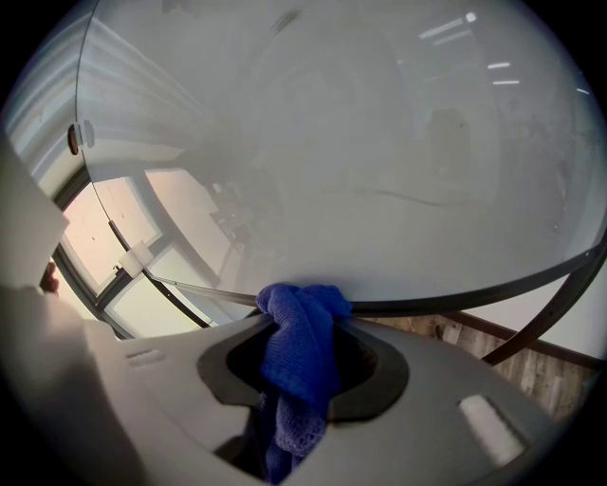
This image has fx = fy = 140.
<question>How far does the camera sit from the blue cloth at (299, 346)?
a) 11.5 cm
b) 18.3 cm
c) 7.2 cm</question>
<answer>c) 7.2 cm</answer>
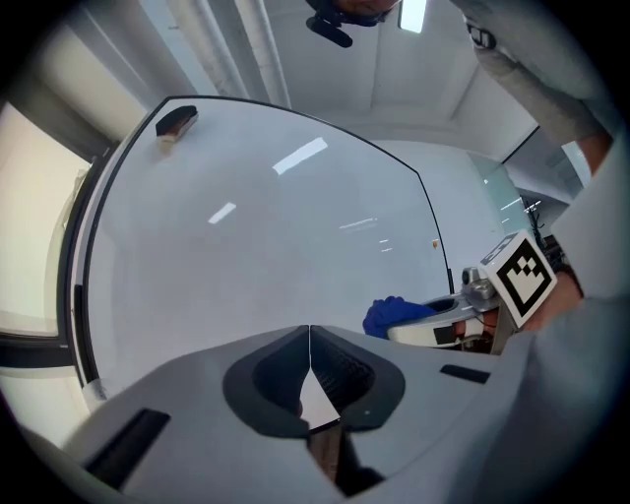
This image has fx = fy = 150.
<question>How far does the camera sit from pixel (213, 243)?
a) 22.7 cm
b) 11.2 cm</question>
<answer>a) 22.7 cm</answer>
